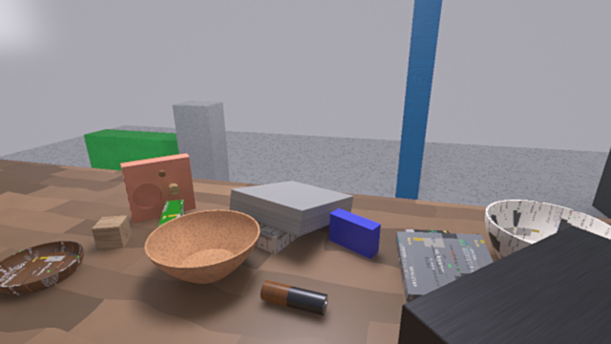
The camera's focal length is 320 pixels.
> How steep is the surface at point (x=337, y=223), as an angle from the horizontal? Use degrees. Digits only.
89
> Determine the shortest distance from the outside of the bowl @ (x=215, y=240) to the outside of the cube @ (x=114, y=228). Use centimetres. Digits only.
8
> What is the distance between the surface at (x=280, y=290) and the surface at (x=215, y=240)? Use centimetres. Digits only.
14
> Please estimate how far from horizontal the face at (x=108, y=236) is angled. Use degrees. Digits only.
90
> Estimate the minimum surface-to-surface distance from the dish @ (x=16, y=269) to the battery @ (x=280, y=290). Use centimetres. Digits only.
24
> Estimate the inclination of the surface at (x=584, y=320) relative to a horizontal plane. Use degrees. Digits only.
0
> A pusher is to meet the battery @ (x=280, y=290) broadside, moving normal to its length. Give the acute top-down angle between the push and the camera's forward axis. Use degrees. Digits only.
19
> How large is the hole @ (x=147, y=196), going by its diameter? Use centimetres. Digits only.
4
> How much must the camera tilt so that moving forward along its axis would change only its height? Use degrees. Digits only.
70
